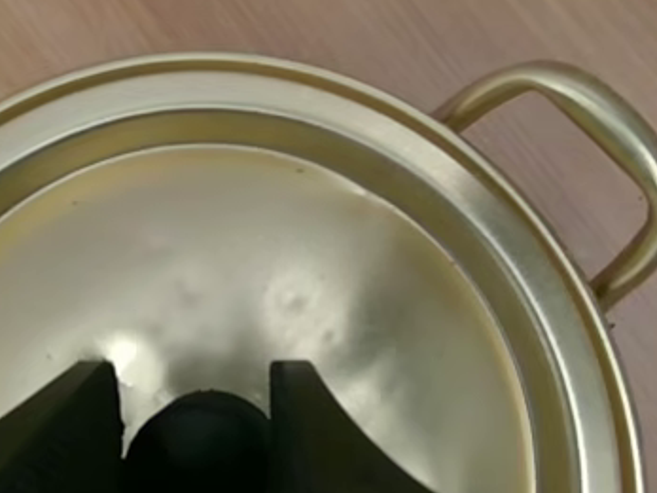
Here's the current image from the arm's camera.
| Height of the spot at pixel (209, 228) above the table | 6.7 centimetres |
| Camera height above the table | 22.3 centimetres |
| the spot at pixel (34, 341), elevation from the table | 6.8 centimetres |
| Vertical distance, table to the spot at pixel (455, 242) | 6.8 centimetres |
